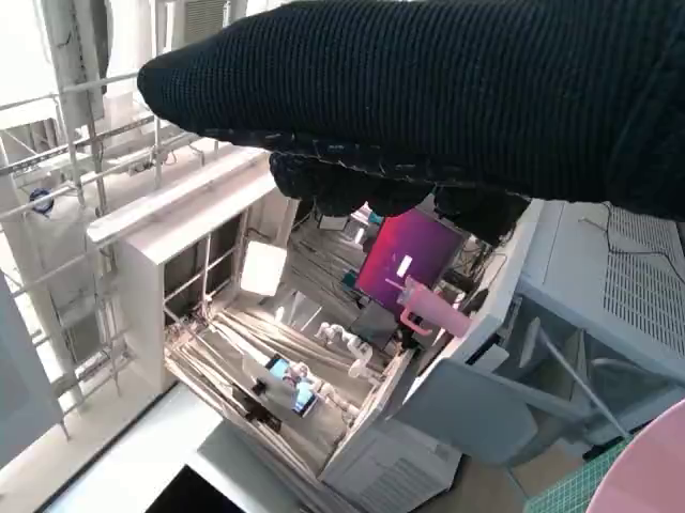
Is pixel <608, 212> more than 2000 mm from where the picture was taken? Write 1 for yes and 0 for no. 0
